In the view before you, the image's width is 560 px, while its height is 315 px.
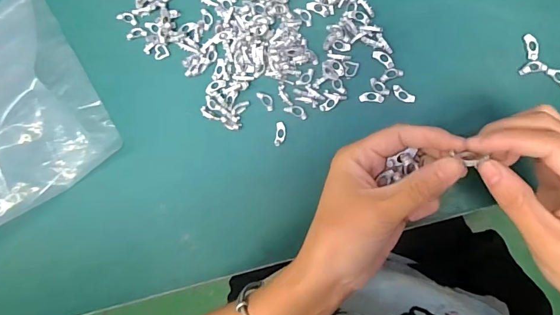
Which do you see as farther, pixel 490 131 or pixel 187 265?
pixel 187 265

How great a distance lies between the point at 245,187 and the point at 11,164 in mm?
241

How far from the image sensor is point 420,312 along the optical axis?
29.9 cm

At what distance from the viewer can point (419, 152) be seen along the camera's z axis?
252 mm

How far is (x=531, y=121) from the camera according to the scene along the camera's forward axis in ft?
0.67

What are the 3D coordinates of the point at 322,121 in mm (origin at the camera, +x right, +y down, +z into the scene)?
(39, -34, 354)

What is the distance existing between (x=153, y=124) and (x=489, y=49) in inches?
12.27

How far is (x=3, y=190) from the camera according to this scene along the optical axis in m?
0.40

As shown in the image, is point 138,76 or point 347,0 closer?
point 347,0

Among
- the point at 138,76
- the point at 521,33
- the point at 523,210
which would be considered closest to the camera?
the point at 523,210

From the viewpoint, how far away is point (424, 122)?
334mm

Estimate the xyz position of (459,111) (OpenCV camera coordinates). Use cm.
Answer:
(15.3, -4.0, 32.4)

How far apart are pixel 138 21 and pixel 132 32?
1.2 cm

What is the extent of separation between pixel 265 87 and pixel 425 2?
159 millimetres

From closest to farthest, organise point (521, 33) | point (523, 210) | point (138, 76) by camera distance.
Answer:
1. point (523, 210)
2. point (521, 33)
3. point (138, 76)

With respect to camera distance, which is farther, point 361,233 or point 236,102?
point 236,102

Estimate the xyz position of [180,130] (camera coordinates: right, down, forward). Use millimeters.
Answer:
(-95, -27, 379)

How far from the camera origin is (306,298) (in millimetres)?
247

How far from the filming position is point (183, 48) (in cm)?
37.1

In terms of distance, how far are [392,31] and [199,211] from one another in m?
0.24

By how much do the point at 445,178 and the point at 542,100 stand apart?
165 millimetres

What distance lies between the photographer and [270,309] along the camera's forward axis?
0.900ft

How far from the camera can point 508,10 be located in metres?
0.31
